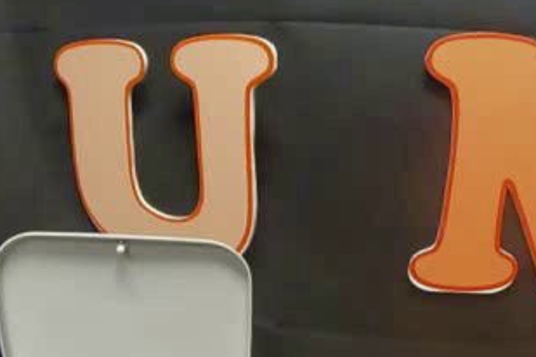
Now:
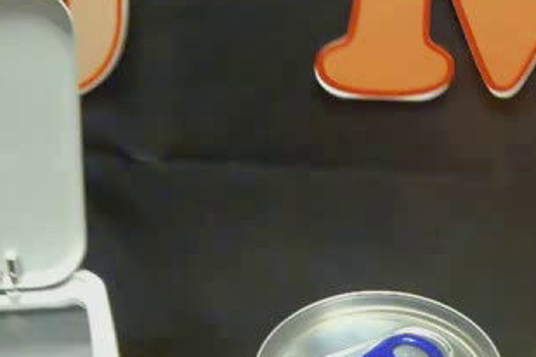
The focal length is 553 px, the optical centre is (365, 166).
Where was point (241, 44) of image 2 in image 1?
[350, 243]
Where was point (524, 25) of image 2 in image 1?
out of view
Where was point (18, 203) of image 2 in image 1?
out of view
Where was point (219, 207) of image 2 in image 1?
out of view
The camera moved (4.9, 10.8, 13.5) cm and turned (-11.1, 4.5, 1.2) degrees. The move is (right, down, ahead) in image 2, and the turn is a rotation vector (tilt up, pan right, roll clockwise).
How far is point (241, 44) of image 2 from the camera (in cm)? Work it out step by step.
Match in image 1: (350, 243)
Lens distortion: too large to triangulate
Depth ≈ 49.5 cm
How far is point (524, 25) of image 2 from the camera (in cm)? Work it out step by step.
Match in image 1: out of view, so can't triangulate
Depth ≈ 47.8 cm
